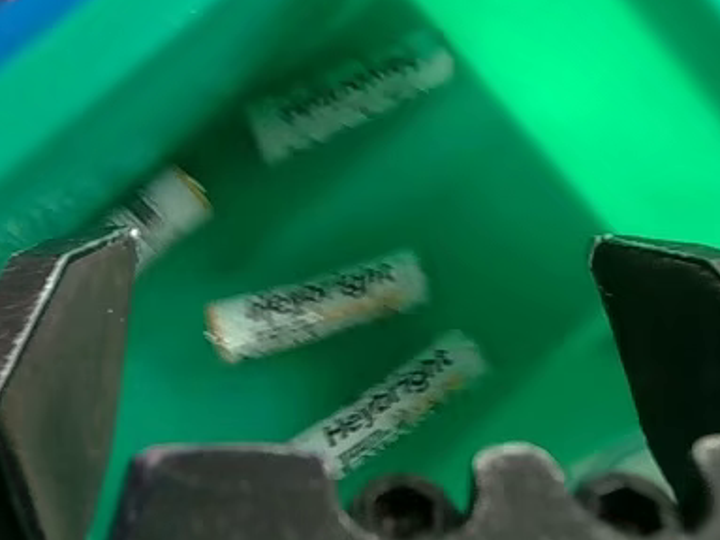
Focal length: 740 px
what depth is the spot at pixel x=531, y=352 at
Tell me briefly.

About 172 millimetres from the camera.

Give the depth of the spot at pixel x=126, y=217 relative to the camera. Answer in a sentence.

I'd estimate 159 millimetres.

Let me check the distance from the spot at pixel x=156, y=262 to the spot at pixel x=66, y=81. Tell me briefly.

Estimated: 74 millimetres.

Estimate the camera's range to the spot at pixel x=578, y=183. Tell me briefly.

Around 168 millimetres.

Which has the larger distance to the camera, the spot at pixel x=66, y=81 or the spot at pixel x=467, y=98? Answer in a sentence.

The spot at pixel x=467, y=98 is the farther one.

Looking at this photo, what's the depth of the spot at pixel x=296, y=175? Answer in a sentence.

The camera is 166 millimetres from the spot at pixel x=296, y=175.

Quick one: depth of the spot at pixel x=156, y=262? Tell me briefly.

162 millimetres or so.

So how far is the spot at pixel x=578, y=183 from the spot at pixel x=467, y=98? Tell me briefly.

Best guess: 31 millimetres.

